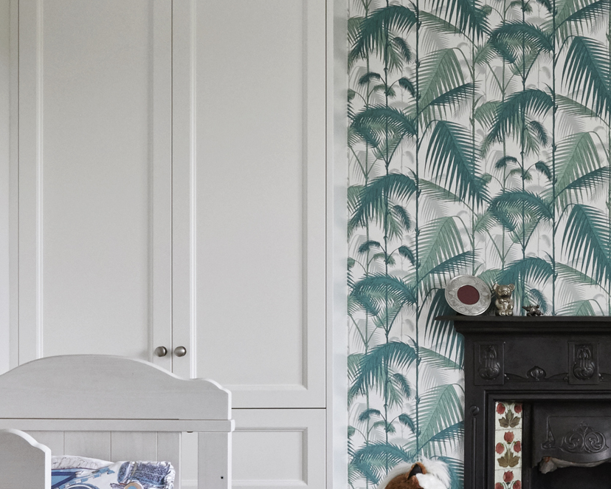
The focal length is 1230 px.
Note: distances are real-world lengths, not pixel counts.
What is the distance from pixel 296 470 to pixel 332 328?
1.72ft

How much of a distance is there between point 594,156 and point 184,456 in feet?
6.15

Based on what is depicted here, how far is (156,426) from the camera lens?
11.1 ft

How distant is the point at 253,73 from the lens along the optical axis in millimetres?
4385

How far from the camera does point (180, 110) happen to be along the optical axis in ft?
14.4

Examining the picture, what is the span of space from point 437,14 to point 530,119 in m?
0.52

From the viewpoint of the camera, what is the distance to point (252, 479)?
433 cm

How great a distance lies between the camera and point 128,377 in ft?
11.1

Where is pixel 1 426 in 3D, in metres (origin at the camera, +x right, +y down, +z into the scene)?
(-0.86, 0.52, 3.50)

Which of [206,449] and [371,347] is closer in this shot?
[206,449]

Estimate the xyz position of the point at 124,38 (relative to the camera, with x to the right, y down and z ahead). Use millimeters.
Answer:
(-634, -719, 4434)

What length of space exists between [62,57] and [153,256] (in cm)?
77

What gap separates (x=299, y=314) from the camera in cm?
434

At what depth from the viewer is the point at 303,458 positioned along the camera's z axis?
431 centimetres

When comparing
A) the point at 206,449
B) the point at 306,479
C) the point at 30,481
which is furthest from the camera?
the point at 306,479

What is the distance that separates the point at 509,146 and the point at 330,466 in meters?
1.36

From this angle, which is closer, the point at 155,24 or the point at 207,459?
the point at 207,459

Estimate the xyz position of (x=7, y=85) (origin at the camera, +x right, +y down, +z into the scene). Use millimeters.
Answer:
(-1037, -550, 4416)

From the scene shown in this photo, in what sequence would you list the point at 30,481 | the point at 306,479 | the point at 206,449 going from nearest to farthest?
the point at 30,481 → the point at 206,449 → the point at 306,479

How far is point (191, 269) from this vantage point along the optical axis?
14.3 feet

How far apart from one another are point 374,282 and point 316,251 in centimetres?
35

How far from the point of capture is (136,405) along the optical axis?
338 centimetres

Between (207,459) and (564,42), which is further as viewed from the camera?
(564,42)
